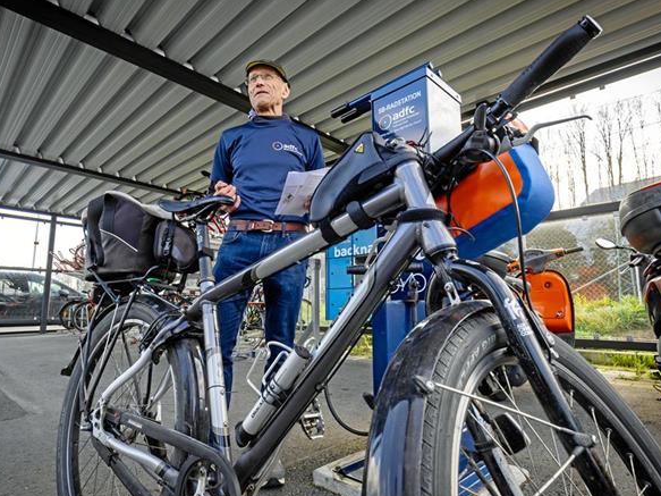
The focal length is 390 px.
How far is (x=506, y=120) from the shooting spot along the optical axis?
815 mm

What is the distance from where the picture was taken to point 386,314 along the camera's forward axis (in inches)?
63.2

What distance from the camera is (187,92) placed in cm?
434

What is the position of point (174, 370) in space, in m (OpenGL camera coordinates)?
(-0.47, -0.36, -1.13)

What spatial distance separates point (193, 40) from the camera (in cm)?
347

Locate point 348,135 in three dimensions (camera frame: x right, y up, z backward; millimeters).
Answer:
(233, 1584, -5555)

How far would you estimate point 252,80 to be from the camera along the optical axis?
1.89 m

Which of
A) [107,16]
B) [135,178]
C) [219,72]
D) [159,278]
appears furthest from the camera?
[135,178]

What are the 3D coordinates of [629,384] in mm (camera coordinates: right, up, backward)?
(2479, -1137, -3510)

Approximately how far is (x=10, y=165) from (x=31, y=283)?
13.2ft

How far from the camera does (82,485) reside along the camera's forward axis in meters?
1.44

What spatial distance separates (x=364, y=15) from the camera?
3.26m

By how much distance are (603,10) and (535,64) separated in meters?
3.50

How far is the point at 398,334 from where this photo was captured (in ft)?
5.10

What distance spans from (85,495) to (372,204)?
159 cm

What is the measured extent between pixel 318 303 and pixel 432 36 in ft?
8.94

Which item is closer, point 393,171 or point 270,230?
point 393,171

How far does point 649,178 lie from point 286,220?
264 inches

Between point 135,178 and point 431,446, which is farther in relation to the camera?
point 135,178

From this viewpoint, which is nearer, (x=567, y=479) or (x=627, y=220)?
(x=567, y=479)

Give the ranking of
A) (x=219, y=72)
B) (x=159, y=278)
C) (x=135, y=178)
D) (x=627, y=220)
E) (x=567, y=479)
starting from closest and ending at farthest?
(x=567, y=479) < (x=159, y=278) < (x=627, y=220) < (x=219, y=72) < (x=135, y=178)

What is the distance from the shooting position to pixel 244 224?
1.65m

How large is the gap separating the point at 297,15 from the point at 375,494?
357 cm
